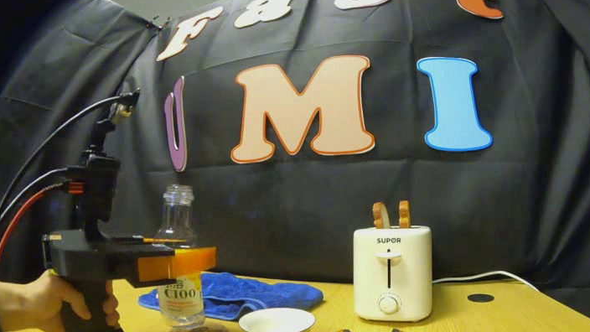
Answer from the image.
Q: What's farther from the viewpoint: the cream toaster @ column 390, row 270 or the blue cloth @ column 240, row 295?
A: the blue cloth
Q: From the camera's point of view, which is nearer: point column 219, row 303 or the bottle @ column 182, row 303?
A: the bottle @ column 182, row 303
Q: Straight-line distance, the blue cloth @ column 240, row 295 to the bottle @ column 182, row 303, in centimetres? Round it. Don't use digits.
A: nineteen centimetres
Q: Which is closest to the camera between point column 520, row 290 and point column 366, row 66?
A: point column 520, row 290
